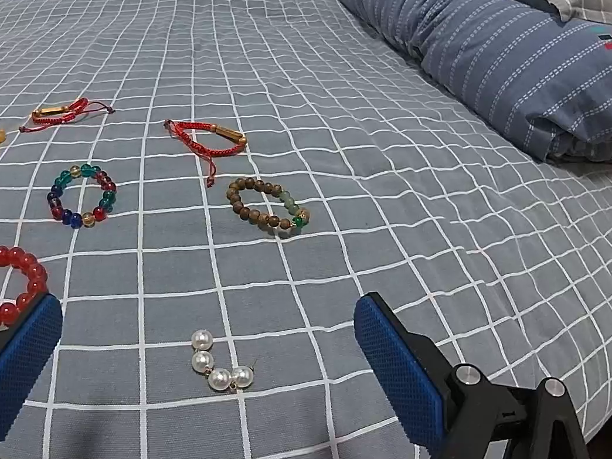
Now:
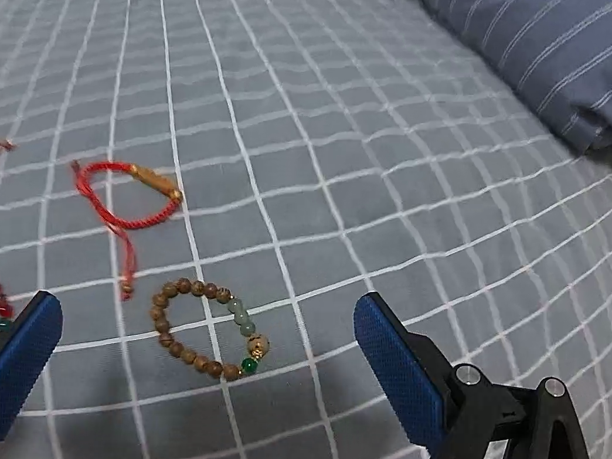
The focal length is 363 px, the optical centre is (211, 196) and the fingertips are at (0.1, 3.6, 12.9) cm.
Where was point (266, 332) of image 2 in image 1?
[307, 209]
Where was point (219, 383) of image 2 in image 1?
[275, 238]
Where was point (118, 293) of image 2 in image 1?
[203, 183]
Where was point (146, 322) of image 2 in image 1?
[223, 199]
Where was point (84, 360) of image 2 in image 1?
[177, 218]
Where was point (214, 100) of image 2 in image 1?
[264, 104]
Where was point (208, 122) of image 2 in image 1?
[261, 114]
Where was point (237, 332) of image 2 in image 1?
[286, 211]
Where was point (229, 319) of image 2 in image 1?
[280, 204]
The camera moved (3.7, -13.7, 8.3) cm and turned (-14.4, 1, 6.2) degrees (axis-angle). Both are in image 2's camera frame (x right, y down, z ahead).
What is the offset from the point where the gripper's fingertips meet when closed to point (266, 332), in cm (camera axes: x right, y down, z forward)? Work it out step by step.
Match in image 1: (307, 209)
Lens distortion: small
With the camera's turn undone = (307, 209) rotated by (14.4, -1, -6.2) degrees = (299, 106)
Parallax in y = 106 - 332 = -226 px
Pixels from centre = 106 - 196 = -90 px
Depth = (focal length * move down - pixels from centre * move ahead) / parallax = (363 * (-13.7) - (-90) * 8.3) / (-226) = (-4973.1 - (-747)) / (-226) = -4226.1 / (-226) = 18.7 cm
Right of the camera ≈ 3.0 cm
Down from the camera ≈ 7.5 cm
Offset = (right, down, depth) - fingertips = (3.0, 7.5, 18.7) - (0.1, 3.6, 12.9) = (2.9, 3.9, 5.8) cm
Between the fingers? no
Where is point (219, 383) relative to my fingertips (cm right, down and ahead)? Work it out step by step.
Match in image 1: (275, 238)
Lens distortion: too large to triangulate
Depth ≈ 17.1 cm
Right of the camera ≈ 0.4 cm
Down from the camera ≈ 9.7 cm
Offset = (right, down, depth) - fingertips = (0.4, 9.7, 17.1) - (0.1, 3.6, 12.9) = (0.3, 6.1, 4.2) cm
Between the fingers? no
